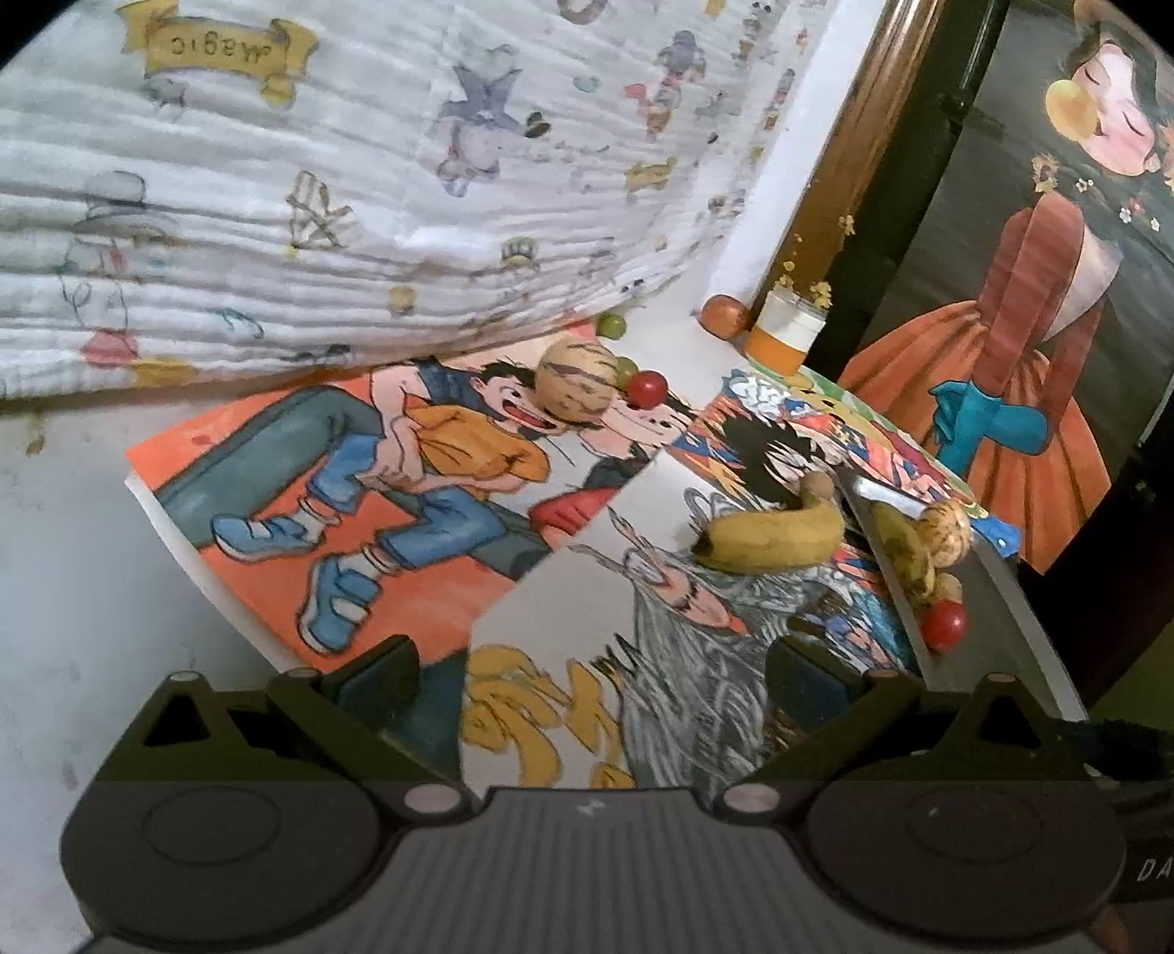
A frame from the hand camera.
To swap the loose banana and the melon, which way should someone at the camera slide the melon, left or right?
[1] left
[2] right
[2] right
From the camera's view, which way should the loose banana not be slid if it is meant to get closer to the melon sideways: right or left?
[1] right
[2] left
[1] right
